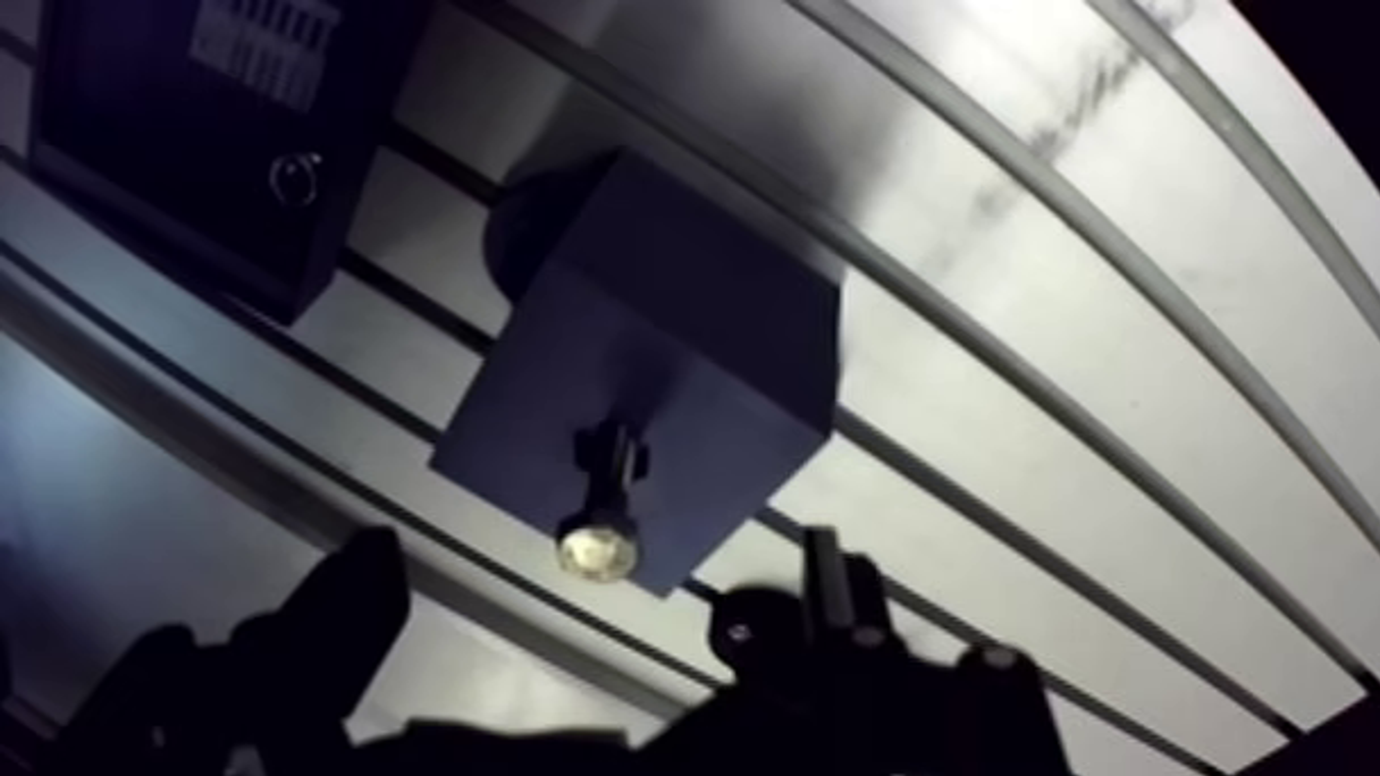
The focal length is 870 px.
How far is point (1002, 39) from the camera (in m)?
0.195
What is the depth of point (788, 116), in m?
0.216
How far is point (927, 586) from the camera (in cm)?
32.1
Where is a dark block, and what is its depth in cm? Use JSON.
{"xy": [670, 332], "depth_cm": 18.3}
